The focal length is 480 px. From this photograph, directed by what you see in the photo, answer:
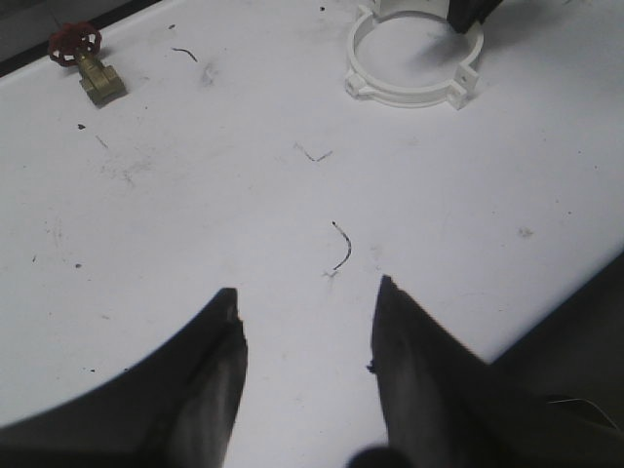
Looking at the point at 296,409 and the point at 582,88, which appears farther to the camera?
the point at 582,88

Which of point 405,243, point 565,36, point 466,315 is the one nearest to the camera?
point 466,315

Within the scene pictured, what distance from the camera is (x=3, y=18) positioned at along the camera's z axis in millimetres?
459

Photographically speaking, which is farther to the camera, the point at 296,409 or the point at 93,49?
the point at 93,49

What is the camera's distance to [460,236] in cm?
37.4

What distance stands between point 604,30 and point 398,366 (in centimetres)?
50.7

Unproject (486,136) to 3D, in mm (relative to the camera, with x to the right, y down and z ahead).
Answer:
(152, -67, 420)

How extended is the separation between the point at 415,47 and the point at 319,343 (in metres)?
0.308

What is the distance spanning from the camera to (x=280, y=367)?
333 millimetres

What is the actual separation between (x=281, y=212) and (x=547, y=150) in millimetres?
232

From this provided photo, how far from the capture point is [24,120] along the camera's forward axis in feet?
1.503

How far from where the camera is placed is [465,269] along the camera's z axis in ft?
1.182

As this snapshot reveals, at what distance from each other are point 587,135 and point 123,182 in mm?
403

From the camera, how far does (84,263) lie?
381mm

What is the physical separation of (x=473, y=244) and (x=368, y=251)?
8.1 cm

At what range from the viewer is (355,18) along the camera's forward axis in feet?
1.649

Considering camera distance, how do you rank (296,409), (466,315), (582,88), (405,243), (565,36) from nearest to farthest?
(296,409) < (466,315) < (405,243) < (582,88) < (565,36)

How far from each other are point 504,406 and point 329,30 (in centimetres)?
47.7

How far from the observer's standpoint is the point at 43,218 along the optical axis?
0.404 meters

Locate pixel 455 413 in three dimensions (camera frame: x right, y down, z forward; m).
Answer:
(0.022, 0.031, 0.074)

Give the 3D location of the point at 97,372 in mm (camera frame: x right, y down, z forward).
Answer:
(-151, 113, 338)

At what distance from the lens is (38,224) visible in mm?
401
